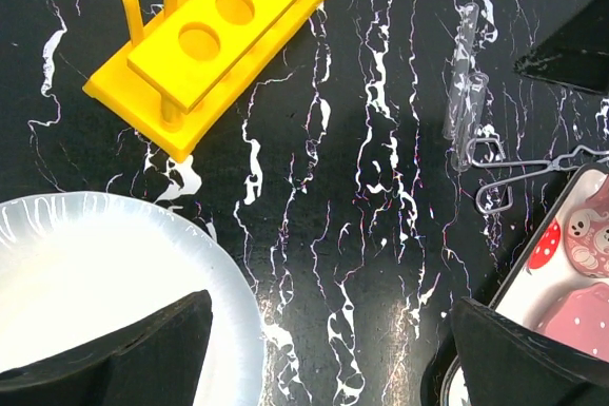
### Which is positioned farther from the gripper's fingertips, the strawberry tray at pixel <544, 276> or the metal scissors at pixel <561, 163>?
(A) the strawberry tray
(B) the metal scissors
(B) the metal scissors

### Pretend the robot grabs the round white plate at pixel <92, 261> and brings it to the strawberry tray at pixel <544, 276>. Does the gripper carry it left or right in the frame?
(A) left
(B) right
(B) right

### Which is true of the metal scissors at pixel <561, 163> compared with the round white plate at pixel <92, 261>: it is farther from the camera, or it is closer to the camera?
(A) farther
(B) closer
(A) farther

### Measured from the round white plate at pixel <92, 261>, is the metal scissors at pixel <561, 163> up or down in the camera frame?
(A) up
(B) down
(A) up

